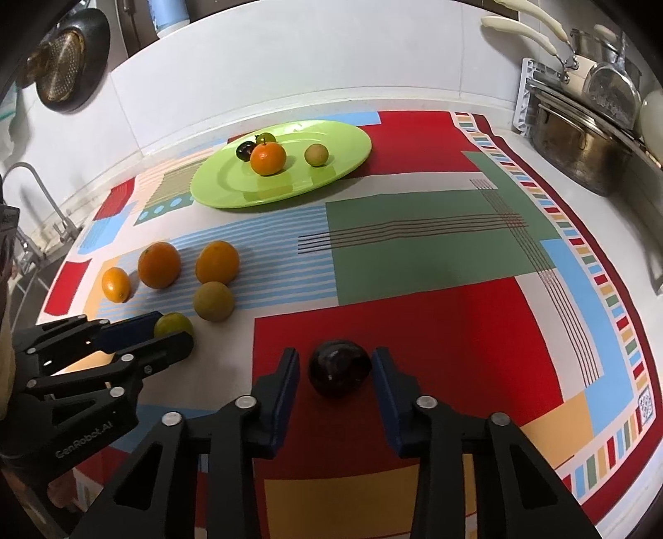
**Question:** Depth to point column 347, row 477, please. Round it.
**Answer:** Close to 10 centimetres.

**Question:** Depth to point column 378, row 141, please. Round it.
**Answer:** Close to 29 centimetres.

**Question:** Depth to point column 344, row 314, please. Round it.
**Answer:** Close to 15 centimetres.

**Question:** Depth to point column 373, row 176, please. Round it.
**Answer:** Close to 24 centimetres.

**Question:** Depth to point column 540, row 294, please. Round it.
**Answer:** Close to 14 centimetres.

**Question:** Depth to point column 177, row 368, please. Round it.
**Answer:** Close to 14 centimetres.

